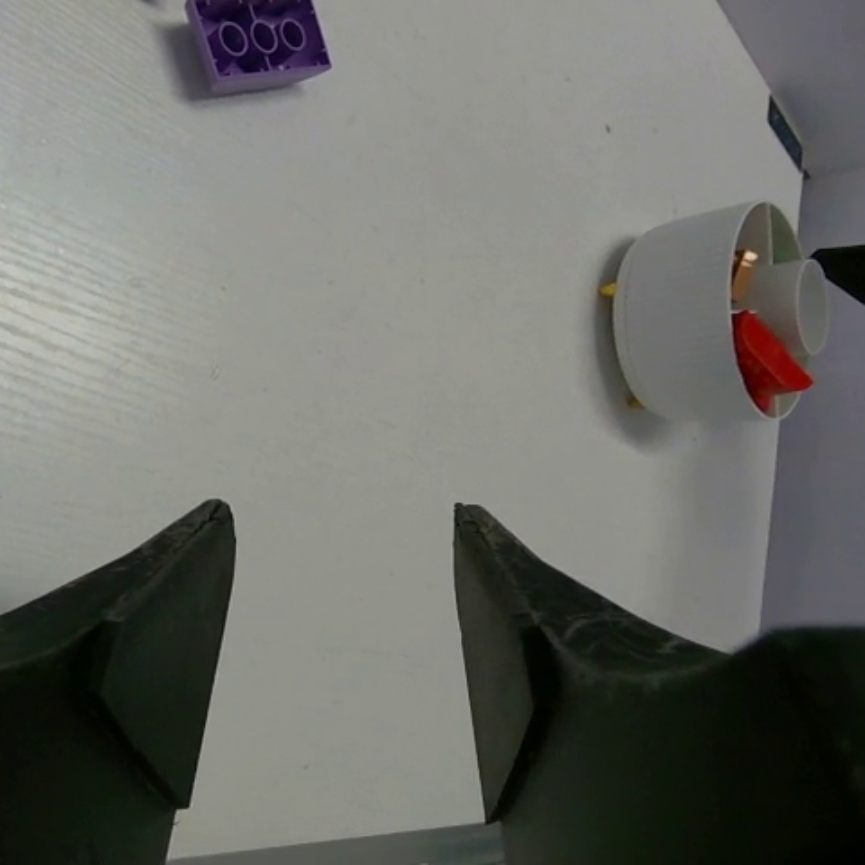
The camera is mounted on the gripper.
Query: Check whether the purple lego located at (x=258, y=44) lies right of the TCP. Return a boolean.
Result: false
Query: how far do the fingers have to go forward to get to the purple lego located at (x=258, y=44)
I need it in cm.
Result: 24.3 centimeters or so.
